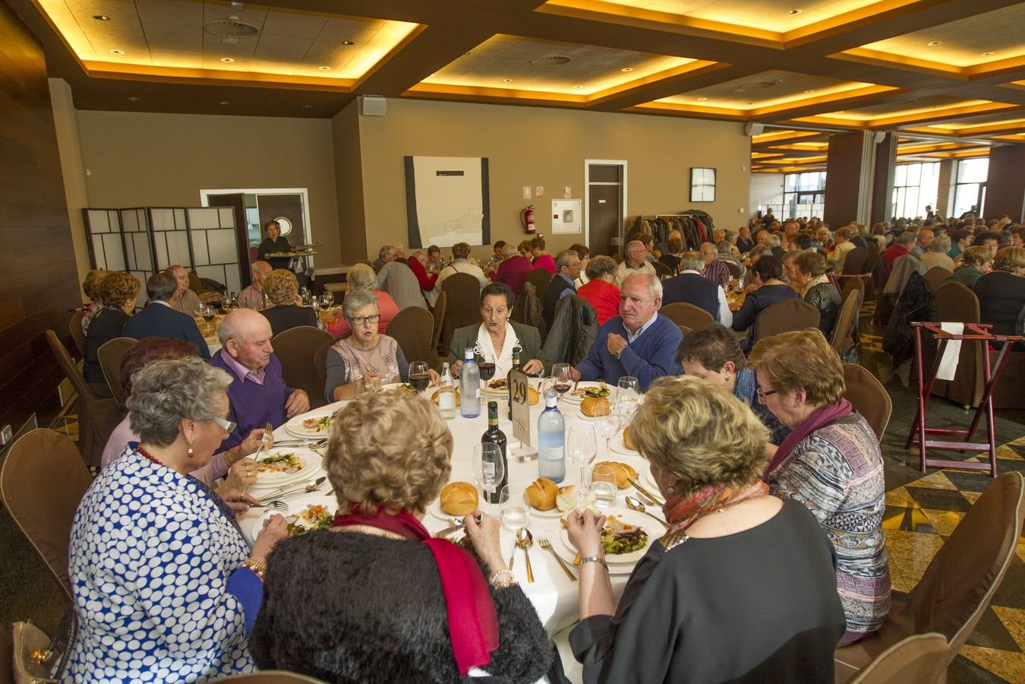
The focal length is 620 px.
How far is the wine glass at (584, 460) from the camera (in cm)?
190.3
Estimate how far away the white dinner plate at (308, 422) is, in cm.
262.8
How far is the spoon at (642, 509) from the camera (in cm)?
189.2
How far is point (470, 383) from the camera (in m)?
2.723
